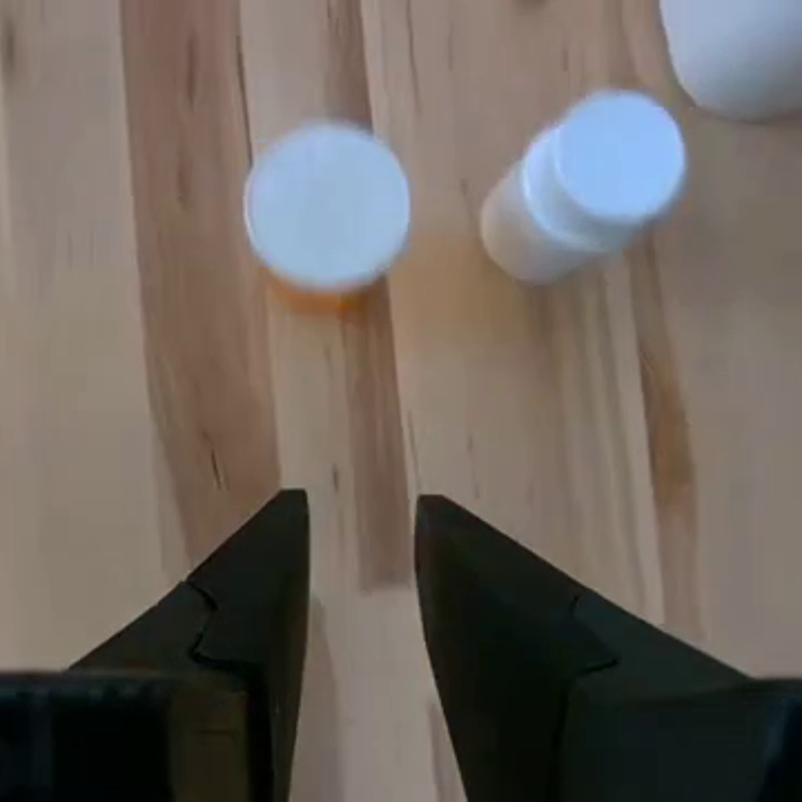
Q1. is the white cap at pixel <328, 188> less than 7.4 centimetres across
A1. yes

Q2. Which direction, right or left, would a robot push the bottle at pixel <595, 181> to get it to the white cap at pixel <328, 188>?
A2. left

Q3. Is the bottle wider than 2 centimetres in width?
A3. yes

